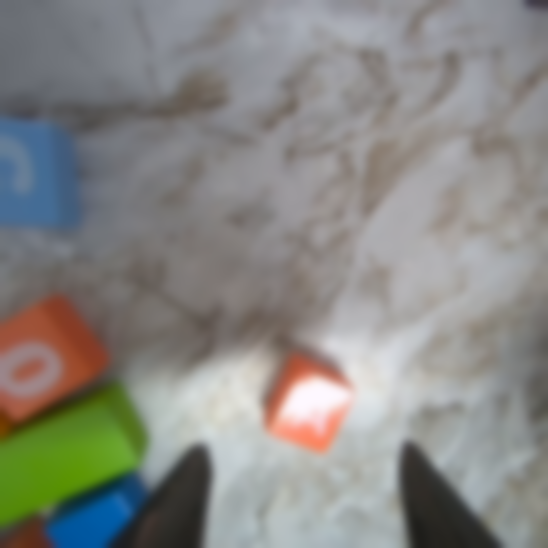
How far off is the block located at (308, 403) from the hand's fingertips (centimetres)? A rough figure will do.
3 cm
